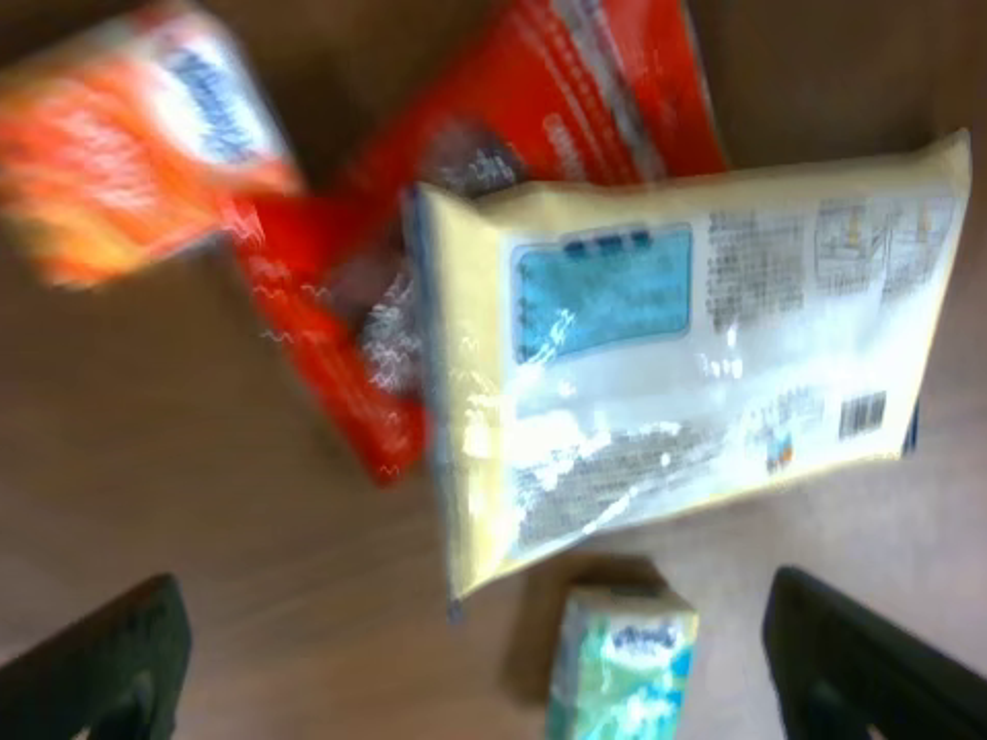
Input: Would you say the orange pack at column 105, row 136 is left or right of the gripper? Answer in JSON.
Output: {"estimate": "left"}
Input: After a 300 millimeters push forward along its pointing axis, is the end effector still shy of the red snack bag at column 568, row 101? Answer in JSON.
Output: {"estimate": false}
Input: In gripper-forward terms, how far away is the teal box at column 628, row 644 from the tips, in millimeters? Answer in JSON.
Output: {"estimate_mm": 126}
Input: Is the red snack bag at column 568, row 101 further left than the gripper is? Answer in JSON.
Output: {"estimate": false}
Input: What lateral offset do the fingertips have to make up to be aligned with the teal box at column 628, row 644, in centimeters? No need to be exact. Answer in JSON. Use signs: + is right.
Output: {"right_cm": 6}
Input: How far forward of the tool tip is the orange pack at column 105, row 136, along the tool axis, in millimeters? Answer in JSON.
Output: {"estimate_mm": 124}
